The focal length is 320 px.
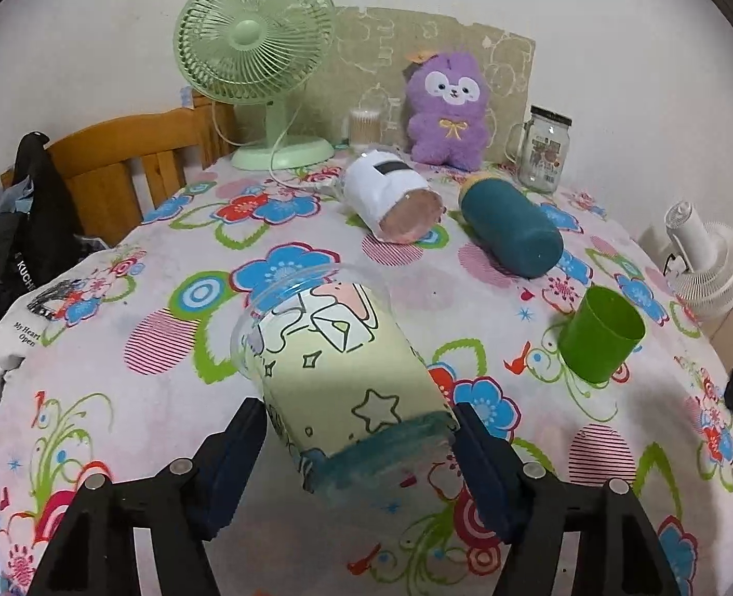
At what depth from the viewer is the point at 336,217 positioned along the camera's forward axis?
0.316 metres

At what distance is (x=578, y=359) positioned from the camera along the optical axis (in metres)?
0.175

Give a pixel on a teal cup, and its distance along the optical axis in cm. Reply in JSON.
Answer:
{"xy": [510, 228], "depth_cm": 23.7}

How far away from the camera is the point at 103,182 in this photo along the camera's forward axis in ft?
1.822

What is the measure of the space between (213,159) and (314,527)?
0.638 m

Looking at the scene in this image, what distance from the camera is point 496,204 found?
10.17 inches

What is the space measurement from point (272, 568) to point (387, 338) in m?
0.107

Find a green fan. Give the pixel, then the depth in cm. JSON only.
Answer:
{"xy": [256, 56], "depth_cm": 29.5}

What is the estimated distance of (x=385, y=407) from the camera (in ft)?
0.273

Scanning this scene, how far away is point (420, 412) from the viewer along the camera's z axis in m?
0.084

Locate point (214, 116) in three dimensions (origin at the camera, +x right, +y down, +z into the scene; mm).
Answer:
(-276, -344, 476)

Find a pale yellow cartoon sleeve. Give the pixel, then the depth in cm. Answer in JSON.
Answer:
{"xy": [342, 373], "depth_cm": 9.1}

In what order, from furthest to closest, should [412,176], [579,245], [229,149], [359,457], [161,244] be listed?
1. [229,149]
2. [579,245]
3. [161,244]
4. [412,176]
5. [359,457]

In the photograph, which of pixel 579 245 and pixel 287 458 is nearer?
pixel 287 458

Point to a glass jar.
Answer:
(544,150)

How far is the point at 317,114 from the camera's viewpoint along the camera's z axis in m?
0.531

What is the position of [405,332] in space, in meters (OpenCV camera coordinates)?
(0.025, 0.022, 0.200)

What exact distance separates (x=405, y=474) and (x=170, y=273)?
0.238 metres

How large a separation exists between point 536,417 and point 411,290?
0.408 feet

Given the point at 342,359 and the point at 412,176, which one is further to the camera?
the point at 412,176

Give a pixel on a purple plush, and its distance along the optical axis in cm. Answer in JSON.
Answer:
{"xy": [448, 111], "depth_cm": 43.1}

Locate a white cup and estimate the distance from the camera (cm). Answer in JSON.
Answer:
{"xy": [391, 199], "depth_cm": 23.9}

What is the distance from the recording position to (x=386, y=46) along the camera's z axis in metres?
0.439
